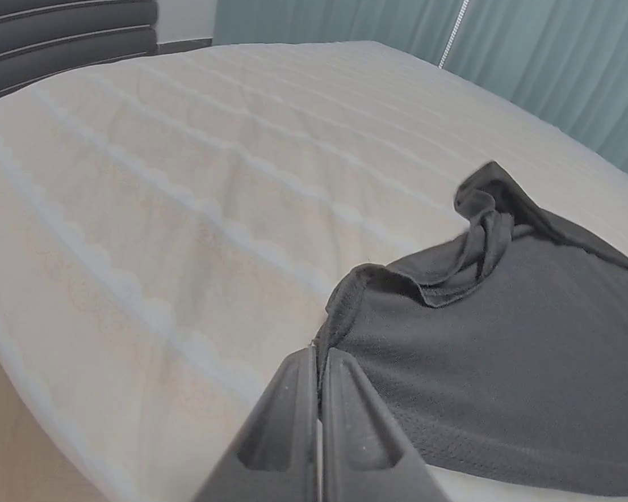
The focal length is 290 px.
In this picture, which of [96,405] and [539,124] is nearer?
[96,405]

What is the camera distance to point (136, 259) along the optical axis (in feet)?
0.54

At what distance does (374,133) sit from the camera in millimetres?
354

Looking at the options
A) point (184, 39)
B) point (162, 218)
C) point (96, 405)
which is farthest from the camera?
point (184, 39)

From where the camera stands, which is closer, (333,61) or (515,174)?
(515,174)

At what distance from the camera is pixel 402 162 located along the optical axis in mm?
320

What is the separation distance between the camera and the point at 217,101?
12.61 inches

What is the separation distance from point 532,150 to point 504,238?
0.49 m

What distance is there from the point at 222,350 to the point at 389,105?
46.1 cm

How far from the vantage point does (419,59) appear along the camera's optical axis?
104.8 cm

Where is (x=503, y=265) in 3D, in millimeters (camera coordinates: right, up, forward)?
(160, -16, 224)

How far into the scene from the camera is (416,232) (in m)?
0.25

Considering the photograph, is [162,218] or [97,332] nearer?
[97,332]

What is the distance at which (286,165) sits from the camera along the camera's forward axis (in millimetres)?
261

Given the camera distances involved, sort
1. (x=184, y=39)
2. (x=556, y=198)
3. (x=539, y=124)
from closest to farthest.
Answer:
(x=556, y=198) < (x=539, y=124) < (x=184, y=39)

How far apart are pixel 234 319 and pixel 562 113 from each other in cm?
177.0

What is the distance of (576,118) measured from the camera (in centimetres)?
107.9

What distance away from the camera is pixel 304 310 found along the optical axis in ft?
0.57

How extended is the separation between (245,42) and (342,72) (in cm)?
169.3

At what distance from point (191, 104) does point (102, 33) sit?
1.68m

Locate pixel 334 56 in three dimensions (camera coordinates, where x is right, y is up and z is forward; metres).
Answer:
(0.051, 0.496, 0.652)

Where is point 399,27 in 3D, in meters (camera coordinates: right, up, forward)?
(0.453, 1.164, 1.238)

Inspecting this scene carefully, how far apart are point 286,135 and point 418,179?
152mm
